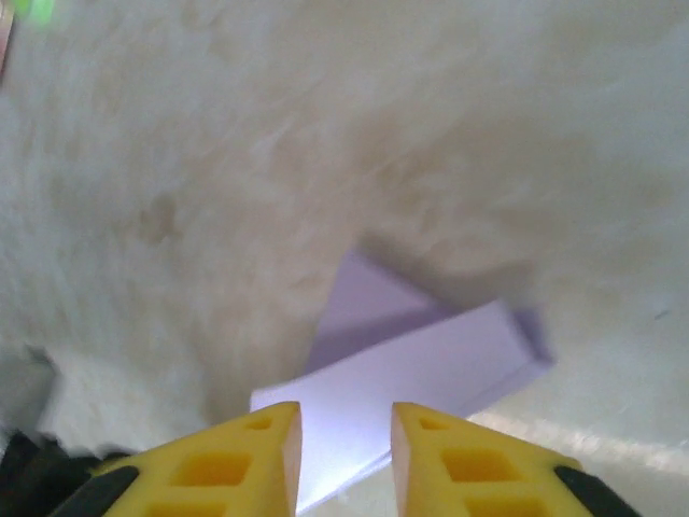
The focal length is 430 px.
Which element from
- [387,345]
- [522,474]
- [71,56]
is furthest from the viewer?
[71,56]

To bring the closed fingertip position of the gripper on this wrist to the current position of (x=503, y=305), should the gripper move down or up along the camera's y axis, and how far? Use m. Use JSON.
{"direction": "up", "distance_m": 0.022}

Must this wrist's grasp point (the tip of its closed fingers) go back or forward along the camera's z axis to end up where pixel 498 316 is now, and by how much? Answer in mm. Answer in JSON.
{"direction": "forward", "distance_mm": 42}

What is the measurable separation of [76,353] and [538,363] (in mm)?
354

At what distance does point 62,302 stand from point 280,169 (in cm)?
26.9

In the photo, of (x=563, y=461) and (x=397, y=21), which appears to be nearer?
(x=563, y=461)

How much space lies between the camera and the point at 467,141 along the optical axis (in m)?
0.137

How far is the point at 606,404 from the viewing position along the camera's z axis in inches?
4.89

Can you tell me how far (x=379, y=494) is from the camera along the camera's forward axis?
7.05 inches

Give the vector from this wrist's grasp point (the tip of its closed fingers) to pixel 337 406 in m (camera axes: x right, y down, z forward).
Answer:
(-0.004, 0.022, 0.077)

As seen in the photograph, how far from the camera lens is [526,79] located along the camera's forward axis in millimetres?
125

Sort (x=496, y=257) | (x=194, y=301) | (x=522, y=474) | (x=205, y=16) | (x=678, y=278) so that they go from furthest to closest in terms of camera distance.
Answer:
1. (x=194, y=301)
2. (x=205, y=16)
3. (x=496, y=257)
4. (x=678, y=278)
5. (x=522, y=474)

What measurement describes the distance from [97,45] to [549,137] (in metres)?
0.274

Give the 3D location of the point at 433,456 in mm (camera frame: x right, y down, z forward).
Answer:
(14, 31, 67)

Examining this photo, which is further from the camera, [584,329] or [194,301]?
[194,301]

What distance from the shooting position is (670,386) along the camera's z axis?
115 millimetres

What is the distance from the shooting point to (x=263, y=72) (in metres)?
0.184

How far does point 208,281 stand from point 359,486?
0.126m

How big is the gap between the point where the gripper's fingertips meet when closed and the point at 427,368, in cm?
6.2

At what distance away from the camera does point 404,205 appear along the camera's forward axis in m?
0.154

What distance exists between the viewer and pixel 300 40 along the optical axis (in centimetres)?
17.0

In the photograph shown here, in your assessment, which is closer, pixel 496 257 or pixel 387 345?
pixel 496 257

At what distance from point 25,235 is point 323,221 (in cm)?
34.1

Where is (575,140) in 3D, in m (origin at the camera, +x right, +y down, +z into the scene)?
(0.066, -0.035, 0.119)

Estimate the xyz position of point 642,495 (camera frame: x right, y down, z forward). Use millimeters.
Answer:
(87, 68, 122)

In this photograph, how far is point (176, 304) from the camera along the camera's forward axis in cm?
24.9

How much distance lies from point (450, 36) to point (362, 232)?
0.073m
